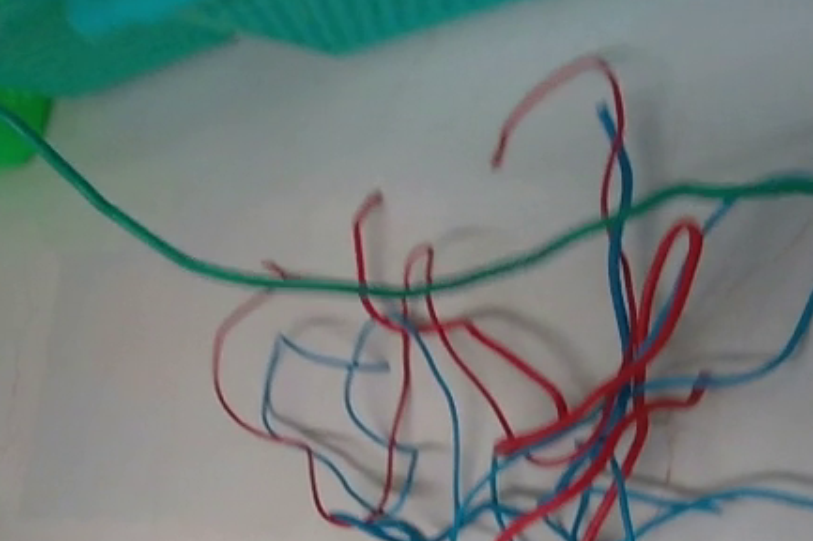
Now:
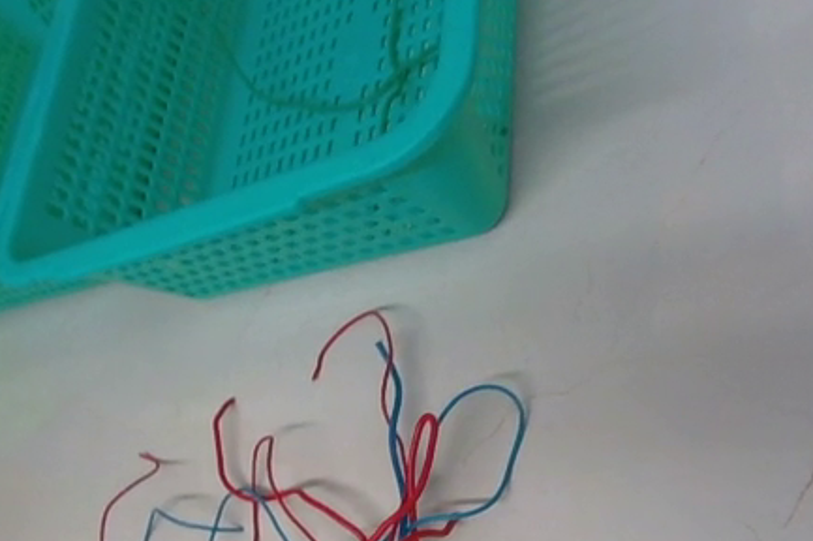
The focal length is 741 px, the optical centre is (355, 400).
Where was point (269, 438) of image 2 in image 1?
[427, 249]
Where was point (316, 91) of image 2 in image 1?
out of view
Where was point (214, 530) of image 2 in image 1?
[353, 367]
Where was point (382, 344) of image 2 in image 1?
[606, 111]
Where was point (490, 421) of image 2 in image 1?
[783, 232]
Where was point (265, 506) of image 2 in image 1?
[419, 340]
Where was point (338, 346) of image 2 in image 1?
[535, 116]
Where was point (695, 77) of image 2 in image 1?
out of view
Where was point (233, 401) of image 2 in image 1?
[380, 195]
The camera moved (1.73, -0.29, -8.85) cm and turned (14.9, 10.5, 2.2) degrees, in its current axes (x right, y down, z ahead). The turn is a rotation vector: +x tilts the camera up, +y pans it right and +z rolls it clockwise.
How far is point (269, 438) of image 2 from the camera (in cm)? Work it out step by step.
Same point in image 1: (427, 249)
Lens distortion: small
Without the rotation = (427, 249) rotated by (-14.9, -10.5, -2.2) degrees = (288, 444)
Disparity in x = 288 - 269 = 19 px
Pixels from centre = 288 - 355 = -67 px
Depth = (focal length * move right - pixels from centre * move ahead) / disparity = (741 * 1.73 - (-67) * (-8.85)) / 19 = (1281.93 - 592.95) / 19 = 688.98 / 19 = 36.3 cm
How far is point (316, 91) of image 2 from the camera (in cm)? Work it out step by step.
Same point in image 1: out of view, so can't triangulate
Depth by eye ~ 42.1 cm
